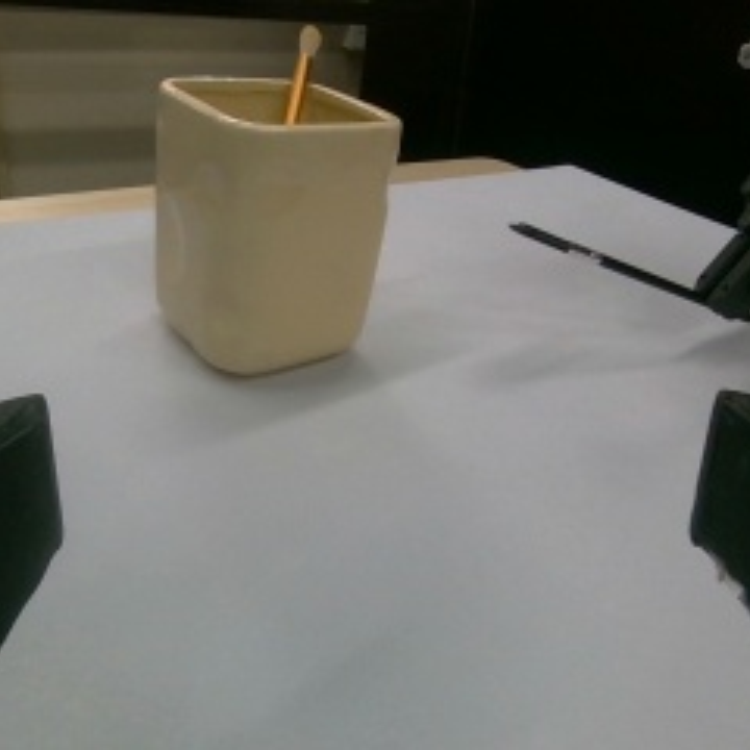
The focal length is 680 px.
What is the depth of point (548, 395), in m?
0.32
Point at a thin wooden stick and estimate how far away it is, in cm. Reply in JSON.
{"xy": [301, 73], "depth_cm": 30.6}
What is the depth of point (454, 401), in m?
0.30
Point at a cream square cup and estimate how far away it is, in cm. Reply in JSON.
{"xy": [270, 220], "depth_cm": 25.1}
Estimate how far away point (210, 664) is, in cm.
18.1
